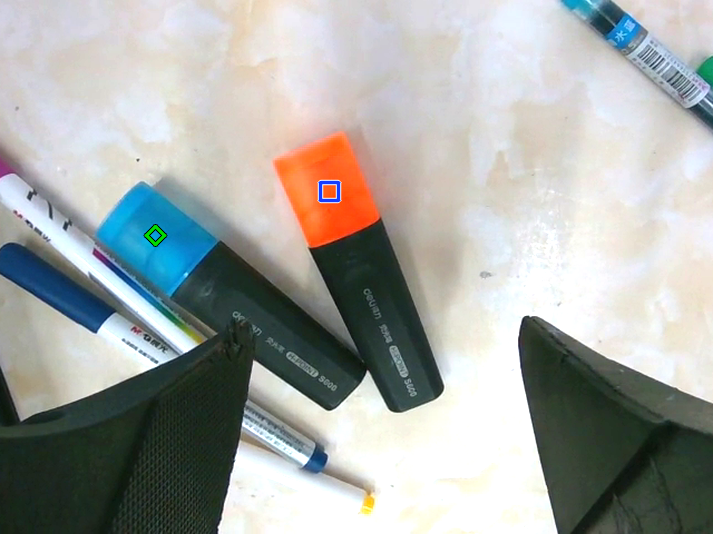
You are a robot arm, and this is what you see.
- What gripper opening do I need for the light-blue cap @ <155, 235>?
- about 32 millimeters
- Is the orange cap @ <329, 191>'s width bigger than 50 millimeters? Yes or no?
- no
